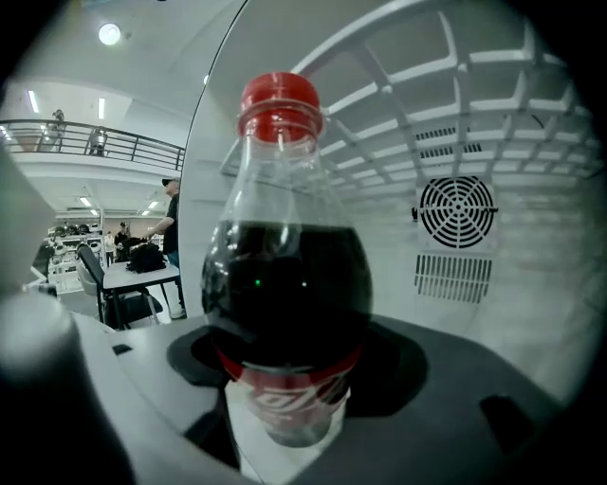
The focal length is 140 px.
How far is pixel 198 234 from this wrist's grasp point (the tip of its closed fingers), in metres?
0.102

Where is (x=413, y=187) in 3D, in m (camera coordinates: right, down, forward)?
(0.134, -0.061, 0.130)

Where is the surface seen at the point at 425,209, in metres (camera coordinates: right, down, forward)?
(0.140, -0.034, 0.122)

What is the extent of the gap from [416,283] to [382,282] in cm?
4.2

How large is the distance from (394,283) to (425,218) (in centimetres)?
8.6

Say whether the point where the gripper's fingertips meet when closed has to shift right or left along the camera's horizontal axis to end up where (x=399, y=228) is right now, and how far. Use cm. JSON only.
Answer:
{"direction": "right", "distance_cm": 13.1}

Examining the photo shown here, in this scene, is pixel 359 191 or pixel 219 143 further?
pixel 359 191

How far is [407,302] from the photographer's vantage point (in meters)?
0.140

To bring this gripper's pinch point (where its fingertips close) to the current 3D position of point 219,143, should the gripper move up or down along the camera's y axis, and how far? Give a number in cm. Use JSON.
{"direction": "up", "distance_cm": 15.3}

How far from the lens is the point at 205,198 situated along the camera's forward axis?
0.119 m

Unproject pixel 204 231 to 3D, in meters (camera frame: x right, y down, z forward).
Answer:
(-0.086, -0.009, 0.121)

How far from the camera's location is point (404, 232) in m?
0.145

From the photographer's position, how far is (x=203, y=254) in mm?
121

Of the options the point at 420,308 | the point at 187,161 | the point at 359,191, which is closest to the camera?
the point at 187,161

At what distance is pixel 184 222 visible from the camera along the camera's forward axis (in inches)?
4.30

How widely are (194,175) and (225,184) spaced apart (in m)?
0.030

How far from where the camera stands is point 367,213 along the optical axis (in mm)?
179

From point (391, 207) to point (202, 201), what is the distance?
208 millimetres

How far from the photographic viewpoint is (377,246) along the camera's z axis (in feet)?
0.559

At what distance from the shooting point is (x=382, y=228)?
16.5 cm

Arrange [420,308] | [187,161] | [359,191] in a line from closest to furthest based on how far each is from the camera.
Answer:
[187,161] → [420,308] → [359,191]

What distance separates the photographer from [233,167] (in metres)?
0.130

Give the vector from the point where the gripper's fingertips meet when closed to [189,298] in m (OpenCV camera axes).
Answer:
(-0.094, 0.002, 0.005)

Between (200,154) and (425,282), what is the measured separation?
27.3cm

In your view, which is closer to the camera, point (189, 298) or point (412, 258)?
point (189, 298)

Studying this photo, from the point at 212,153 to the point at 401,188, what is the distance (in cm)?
21.1

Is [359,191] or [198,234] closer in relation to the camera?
[198,234]
